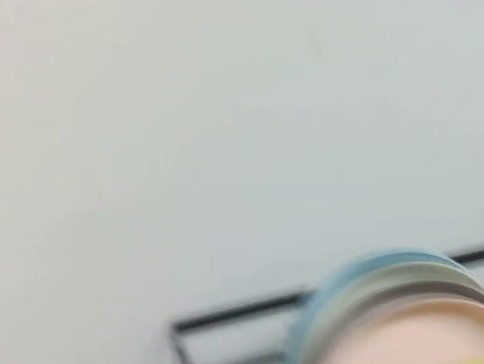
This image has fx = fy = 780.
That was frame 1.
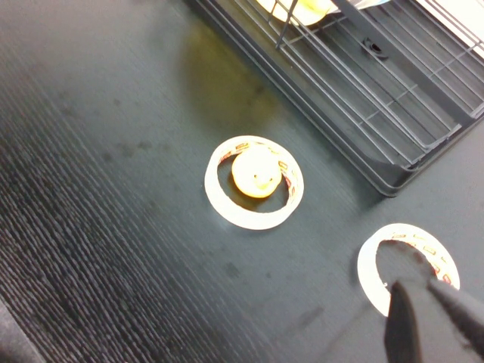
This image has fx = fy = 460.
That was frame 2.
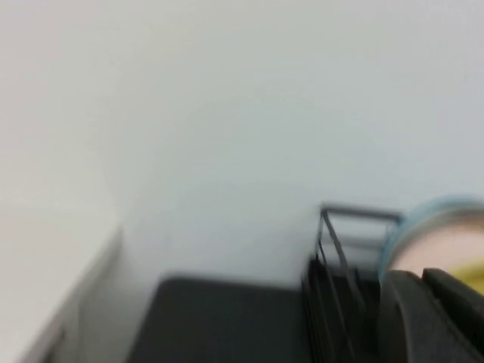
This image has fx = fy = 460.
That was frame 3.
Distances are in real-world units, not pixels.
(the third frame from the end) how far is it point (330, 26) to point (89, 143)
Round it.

The actual distance between point (330, 26) and point (89, 143) is close to 0.20 m.

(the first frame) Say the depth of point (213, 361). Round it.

The distance between the lens and point (213, 361) is 0.64 m.

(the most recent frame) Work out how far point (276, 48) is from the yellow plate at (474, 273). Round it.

In the real scene, point (276, 48) and the yellow plate at (474, 273) are separated by 0.36 m, point to point.

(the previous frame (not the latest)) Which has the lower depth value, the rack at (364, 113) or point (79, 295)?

From the camera's viewpoint, the closer of the rack at (364, 113) and point (79, 295) is point (79, 295).

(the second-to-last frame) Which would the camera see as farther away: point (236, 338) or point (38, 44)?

Ranking point (236, 338) and point (38, 44) by depth, the farther comes out as point (38, 44).

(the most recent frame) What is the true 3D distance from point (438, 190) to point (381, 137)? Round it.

The vector from point (438, 190) to point (381, 137) has a length of 0.12 m.

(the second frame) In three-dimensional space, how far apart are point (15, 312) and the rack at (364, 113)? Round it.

Going straight from point (15, 312) to the rack at (364, 113) covers 0.40 m.

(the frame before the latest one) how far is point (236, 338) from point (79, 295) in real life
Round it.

Straight-line distance, point (79, 295) to point (236, 338): 0.13 m.

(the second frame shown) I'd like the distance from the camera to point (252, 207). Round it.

The camera sees point (252, 207) at a depth of 0.44 m.

